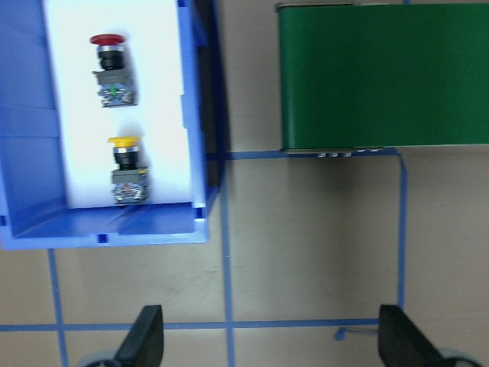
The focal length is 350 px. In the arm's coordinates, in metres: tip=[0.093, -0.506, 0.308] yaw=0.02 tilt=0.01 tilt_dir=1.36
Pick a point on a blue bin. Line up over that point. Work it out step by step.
Blue bin: pixel (36, 218)
Where the gripper would land: (256, 203)
Gap right in the picture ≈ -0.239 m
Gap up in the picture ≈ 0.006 m, ignoring height (the point only appears below the landing spot because of the viewpoint)
Picture right, in the arm's axes = (cos(yaw), sin(yaw)) = (cos(0.02), sin(0.02)) = (1.000, 0.020)
Picture up, in the arm's axes = (-sin(yaw), cos(yaw)) = (-0.020, 1.000)
Move = gap right × picture right + gap up × picture up = -0.239 × (1.000, 0.020) + 0.006 × (-0.020, 1.000) = (-0.239, 0.001) m
Goal = tip + move = (0.093, -0.506) + (-0.239, 0.001) = (-0.146, -0.505) m
Length of the move = √((-0.239)² + 0.001²) = 0.239 m
Lined up before moving (within 0.02 m)? 0.239 ≥ 0.02, so no
